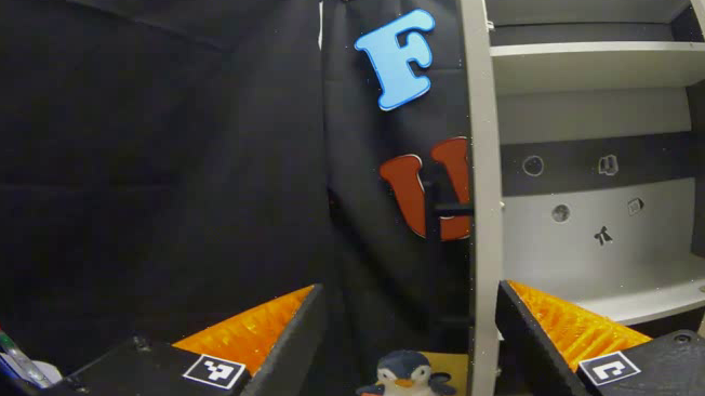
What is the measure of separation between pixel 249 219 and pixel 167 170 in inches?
9.78

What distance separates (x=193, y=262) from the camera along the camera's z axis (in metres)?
0.695

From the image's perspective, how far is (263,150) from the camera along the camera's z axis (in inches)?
33.08

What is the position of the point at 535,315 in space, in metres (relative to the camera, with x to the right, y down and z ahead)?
(0.067, 0.055, 0.115)

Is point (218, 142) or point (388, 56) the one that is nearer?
point (218, 142)

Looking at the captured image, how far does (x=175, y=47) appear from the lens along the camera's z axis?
1.905 feet

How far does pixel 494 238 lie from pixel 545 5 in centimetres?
54.0

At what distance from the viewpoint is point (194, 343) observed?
10.3cm

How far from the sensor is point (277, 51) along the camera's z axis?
830mm

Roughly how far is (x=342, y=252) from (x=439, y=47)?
2.607 feet

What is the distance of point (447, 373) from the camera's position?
0.881 m

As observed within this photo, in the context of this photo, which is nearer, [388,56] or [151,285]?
[151,285]

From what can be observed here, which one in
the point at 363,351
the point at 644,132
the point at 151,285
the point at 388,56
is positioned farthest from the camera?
the point at 363,351

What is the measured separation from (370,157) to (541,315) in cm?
96.6

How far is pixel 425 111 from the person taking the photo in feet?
3.174

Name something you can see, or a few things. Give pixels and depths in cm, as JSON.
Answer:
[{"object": "toy penguin", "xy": [406, 390], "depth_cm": 62.4}]

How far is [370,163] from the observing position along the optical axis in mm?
1064

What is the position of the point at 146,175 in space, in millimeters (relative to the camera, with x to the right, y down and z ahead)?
(-403, -27, 593)
